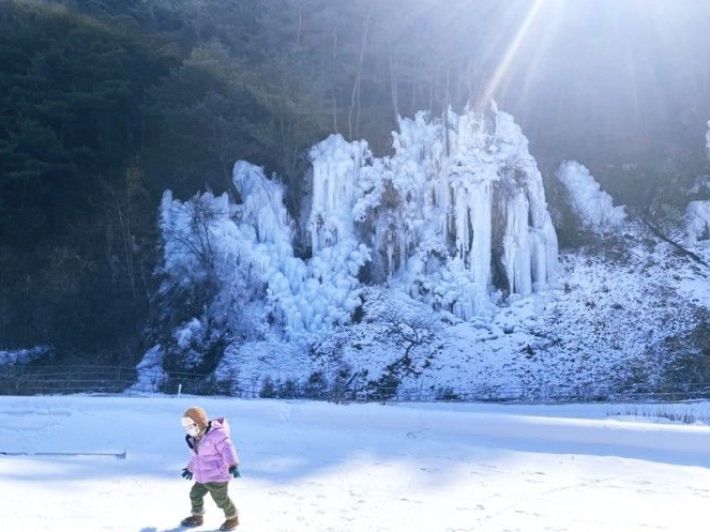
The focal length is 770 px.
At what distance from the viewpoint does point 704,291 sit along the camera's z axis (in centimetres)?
2411

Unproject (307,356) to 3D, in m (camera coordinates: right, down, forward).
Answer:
(-1.47, 2.85, 24.26)

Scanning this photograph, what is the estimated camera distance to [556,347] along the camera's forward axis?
23654 millimetres

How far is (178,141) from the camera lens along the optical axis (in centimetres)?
2836

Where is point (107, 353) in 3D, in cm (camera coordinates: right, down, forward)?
(-810, 287, 2541)

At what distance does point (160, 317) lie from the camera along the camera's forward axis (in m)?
25.9

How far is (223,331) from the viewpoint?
2530 centimetres

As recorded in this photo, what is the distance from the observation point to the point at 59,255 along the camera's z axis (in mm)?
28370

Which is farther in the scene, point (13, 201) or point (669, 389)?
point (13, 201)

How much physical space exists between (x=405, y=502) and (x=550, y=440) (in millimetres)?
3838

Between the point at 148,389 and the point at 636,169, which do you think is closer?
the point at 148,389

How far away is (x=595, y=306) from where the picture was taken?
24553mm

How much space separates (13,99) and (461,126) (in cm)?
1660

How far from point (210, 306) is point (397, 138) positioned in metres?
8.99

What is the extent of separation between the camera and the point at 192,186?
2889 centimetres

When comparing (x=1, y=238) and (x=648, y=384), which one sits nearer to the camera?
(x=648, y=384)

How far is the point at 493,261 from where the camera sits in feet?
85.4

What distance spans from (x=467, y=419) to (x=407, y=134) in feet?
60.6

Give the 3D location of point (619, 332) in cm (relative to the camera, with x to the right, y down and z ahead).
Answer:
(808, 203, 2362)

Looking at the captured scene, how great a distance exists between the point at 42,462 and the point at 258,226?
19390mm

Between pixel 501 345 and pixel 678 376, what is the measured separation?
5.10 metres
